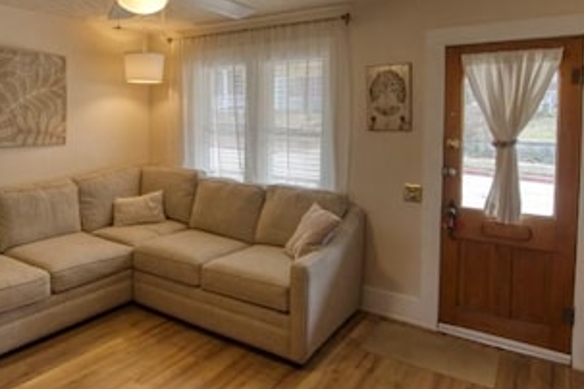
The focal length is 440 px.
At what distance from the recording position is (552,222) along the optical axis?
2856 millimetres

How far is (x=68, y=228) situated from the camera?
3.58 m

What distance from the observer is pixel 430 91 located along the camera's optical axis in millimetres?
3025

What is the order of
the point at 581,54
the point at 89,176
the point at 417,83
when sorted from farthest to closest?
1. the point at 89,176
2. the point at 417,83
3. the point at 581,54

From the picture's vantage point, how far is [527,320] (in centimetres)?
304

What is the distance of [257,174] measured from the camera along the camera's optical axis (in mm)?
3923

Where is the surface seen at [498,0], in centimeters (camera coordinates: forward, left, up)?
(274, -131, 127)

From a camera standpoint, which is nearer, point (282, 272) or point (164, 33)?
point (282, 272)

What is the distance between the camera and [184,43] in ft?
13.4

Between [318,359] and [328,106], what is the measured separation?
1.78 metres

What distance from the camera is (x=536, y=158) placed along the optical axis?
283 cm

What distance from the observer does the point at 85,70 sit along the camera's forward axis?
12.7 ft

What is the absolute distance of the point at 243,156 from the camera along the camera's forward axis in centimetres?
395

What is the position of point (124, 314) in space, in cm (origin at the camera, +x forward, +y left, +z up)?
(339, 128, -86)

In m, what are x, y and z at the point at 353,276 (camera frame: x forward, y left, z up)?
(3.34, -0.42, -0.55)

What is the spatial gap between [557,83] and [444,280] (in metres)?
1.48

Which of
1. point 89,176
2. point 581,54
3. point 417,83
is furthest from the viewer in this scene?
point 89,176

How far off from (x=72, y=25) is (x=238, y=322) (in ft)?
9.70

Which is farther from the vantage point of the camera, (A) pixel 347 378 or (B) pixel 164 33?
(B) pixel 164 33

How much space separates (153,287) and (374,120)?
6.80ft

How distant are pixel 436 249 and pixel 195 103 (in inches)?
98.8

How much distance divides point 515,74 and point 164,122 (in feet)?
10.8

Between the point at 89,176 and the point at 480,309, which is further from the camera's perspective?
the point at 89,176
